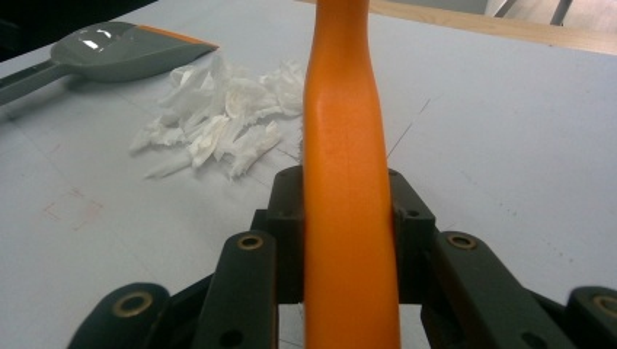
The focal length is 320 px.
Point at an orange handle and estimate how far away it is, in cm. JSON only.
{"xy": [349, 259], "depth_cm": 7.3}
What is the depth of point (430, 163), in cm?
23.2
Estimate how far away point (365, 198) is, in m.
0.08
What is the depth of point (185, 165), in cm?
25.7
